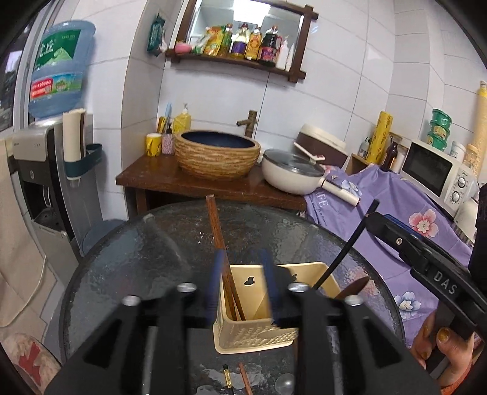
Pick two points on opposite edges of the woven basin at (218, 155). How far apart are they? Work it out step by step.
Real span ~ 34.9 cm
Opposite edges: (174, 153), (258, 158)
Span in the image = sqrt((258 - 174)**2 + (158 - 153)**2) = 84 px
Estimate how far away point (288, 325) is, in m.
0.063
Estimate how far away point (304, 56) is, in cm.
78.3
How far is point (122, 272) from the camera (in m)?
0.305
